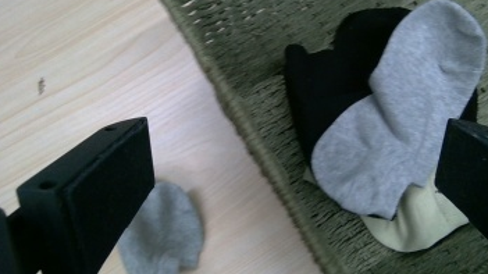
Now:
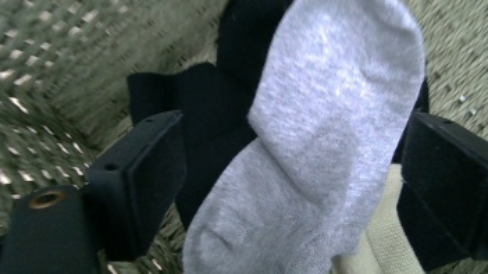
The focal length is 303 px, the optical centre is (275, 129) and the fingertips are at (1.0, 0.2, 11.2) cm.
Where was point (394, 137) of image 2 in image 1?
[457, 111]
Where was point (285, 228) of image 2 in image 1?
[384, 150]
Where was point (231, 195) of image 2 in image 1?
[343, 131]
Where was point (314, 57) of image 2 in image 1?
[414, 49]
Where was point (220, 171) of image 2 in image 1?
[338, 114]
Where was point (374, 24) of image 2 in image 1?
[454, 35]
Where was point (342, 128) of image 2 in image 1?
[426, 96]
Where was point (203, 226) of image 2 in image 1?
[325, 144]
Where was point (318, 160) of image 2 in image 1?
[410, 111]
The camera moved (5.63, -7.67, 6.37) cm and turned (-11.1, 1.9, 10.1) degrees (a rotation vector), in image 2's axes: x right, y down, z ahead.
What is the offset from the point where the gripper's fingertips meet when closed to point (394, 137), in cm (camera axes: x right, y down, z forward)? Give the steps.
Match in image 1: (457, 111)
Lens distortion: small
With the camera's turn undone = (457, 111) rotated by (11.1, -1.9, -10.1) degrees = (439, 20)
Disparity in y = 20 - 137 = -117 px
Pixels from centre = 20 - 129 = -109 px
Depth = (focal length × move down - pixels from centre × move ahead) / disparity = (303 × (-7.67) - (-109) × 6.37) / (-117) = (-2324.01 - (-694.33)) / (-117) = -1629.68 / (-117) = 13.9 cm
Right of the camera = (x - centre x) × depth / focal length = (394 - 275) × 13.9 / 303 = 5.5 cm
Down from the camera = (y - centre y) × depth / focal length = (137 - 129) × 13.9 / 303 = 0.4 cm
From the fingertips = (right, down, depth) - fingertips = (5.5, 0.4, 13.9) - (1.0, 0.2, 11.2) = (4.5, 0.2, 2.7) cm
Is that point where the fingertips would close? no
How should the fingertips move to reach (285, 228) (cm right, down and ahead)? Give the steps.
Match in image 1: (384, 150)
Lens distortion: small
With the camera's turn undone = (384, 150) rotated by (11.1, -1.9, -10.1) degrees = (371, 73)
Disparity in y = 73 - 228 = -155 px
Pixels from centre = 73 - 129 = -56 px
Depth = (focal length × move down - pixels from centre × move ahead) / disparity = (303 × (-7.67) - (-56) × 6.37) / (-155) = (-2324.01 - (-356.72)) / (-155) = -1967.29 / (-155) = 12.7 cm
Right of the camera = (x - centre x) × depth / focal length = (285 - 275) × 12.7 / 303 = 0.4 cm
Down from the camera = (y - centre y) × depth / focal length = (228 - 129) × 12.7 / 303 = 4.1 cm
From the fingertips = (right, down, depth) - fingertips = (0.4, 4.1, 12.7) - (1.0, 0.2, 11.2) = (-0.6, 3.9, 1.5) cm
Is that point where the fingertips would close? no
